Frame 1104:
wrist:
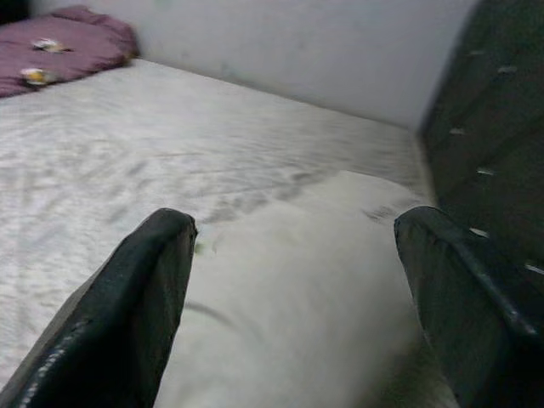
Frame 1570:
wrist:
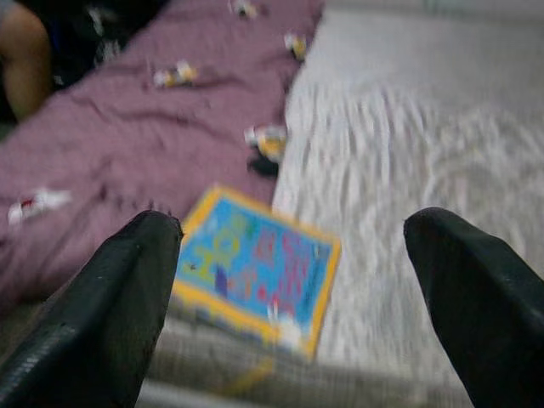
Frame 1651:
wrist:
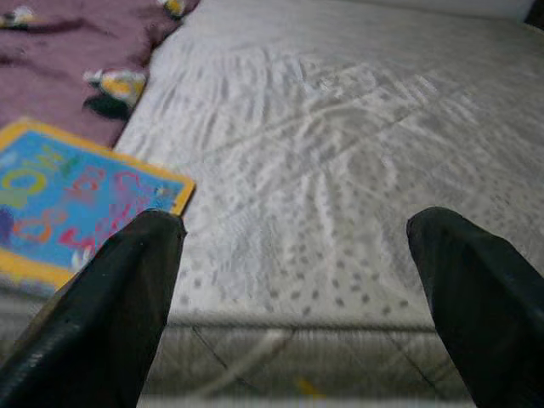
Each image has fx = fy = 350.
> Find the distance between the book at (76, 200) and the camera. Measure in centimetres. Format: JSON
{"estimate_cm": 30.0}
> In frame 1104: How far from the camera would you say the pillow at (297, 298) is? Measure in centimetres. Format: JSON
{"estimate_cm": 38.2}
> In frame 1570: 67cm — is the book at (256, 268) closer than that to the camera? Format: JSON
{"estimate": true}
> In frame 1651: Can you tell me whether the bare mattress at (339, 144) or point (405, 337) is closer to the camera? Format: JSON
{"estimate": "point (405, 337)"}
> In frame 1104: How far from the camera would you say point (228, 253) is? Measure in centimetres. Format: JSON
{"estimate_cm": 43.8}
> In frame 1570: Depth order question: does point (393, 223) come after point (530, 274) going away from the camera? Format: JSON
{"estimate": true}
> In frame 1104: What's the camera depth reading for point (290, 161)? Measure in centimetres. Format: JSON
{"estimate_cm": 97.4}
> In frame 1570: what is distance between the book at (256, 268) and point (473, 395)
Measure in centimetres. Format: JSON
{"estimate_cm": 32.8}
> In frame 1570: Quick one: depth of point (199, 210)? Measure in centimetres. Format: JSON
{"estimate_cm": 43.3}
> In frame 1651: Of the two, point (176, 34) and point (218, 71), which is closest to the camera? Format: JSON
{"estimate": "point (218, 71)"}
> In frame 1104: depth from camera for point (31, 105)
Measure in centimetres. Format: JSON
{"estimate_cm": 100.2}
